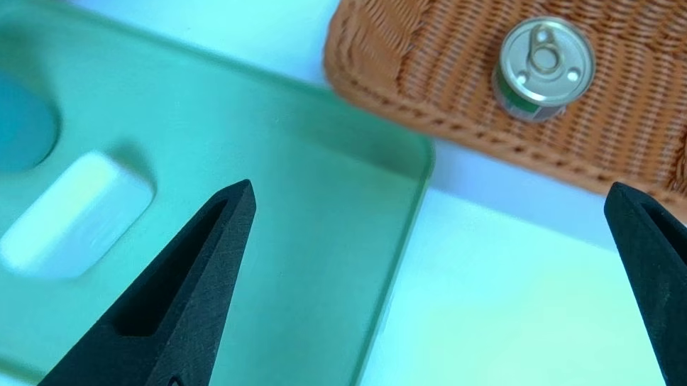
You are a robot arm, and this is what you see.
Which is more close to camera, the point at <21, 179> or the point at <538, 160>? the point at <538, 160>
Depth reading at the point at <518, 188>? 33.8 cm
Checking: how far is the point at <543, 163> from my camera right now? 25.2 cm
